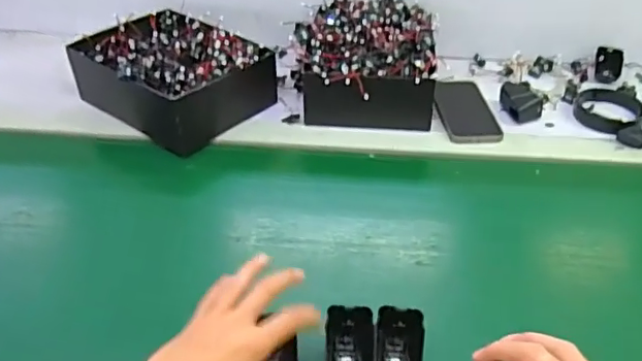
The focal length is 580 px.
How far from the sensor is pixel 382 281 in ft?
1.98

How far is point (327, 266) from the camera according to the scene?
0.62m

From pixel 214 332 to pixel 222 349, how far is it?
0.02 m

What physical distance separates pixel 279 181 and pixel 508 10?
49.9cm

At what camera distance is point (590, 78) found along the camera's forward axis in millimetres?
918

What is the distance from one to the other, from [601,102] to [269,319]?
2.075 feet

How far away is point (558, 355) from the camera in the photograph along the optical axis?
0.37 m

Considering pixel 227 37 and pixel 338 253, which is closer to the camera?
pixel 338 253

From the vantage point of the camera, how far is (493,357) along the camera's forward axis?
0.40m

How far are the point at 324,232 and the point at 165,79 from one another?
303 millimetres

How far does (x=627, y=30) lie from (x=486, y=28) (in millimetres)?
229

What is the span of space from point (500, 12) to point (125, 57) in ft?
2.00

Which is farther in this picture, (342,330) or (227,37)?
(227,37)

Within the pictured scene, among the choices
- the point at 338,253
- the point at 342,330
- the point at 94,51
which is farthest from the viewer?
the point at 94,51

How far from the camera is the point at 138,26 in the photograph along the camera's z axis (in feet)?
2.89

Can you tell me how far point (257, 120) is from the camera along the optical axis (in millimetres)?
821

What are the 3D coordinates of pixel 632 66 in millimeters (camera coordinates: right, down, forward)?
(530, -194, 937)

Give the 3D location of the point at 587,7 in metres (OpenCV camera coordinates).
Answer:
(0.443, -0.287, 0.918)

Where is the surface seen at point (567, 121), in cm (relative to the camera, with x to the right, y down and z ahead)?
(36.8, -8.8, 83.0)

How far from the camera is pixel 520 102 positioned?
83.0cm

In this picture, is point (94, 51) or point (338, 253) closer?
point (338, 253)

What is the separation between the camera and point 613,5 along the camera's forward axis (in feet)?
2.96

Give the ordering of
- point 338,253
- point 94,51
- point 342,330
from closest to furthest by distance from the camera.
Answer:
point 342,330, point 338,253, point 94,51
